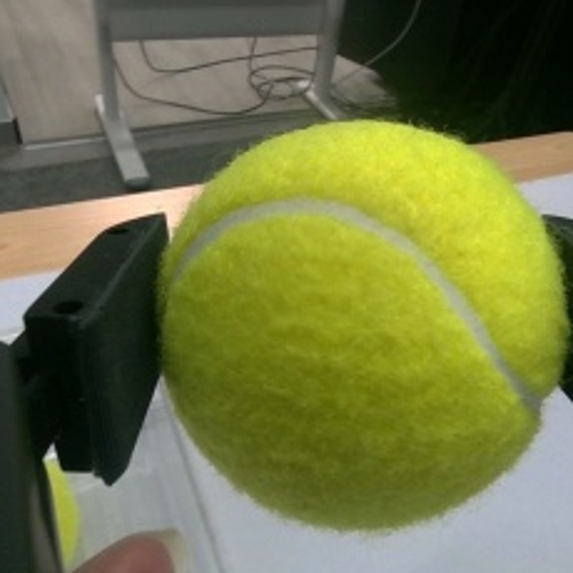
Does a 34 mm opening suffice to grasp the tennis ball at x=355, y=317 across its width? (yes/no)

No

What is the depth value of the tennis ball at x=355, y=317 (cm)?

7.6 cm

